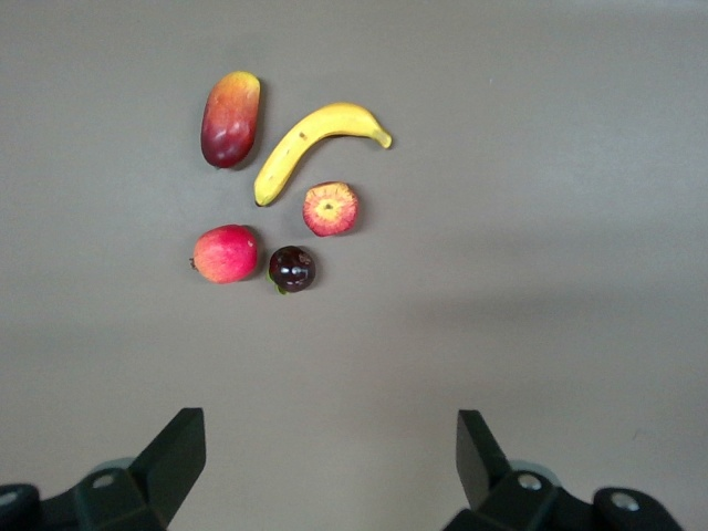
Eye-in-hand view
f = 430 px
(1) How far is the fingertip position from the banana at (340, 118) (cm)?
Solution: 44.2 cm
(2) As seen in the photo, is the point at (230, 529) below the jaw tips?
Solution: yes
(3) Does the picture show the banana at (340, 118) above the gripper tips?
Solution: yes
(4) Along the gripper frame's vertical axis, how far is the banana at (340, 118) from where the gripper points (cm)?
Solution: 21.6 cm up
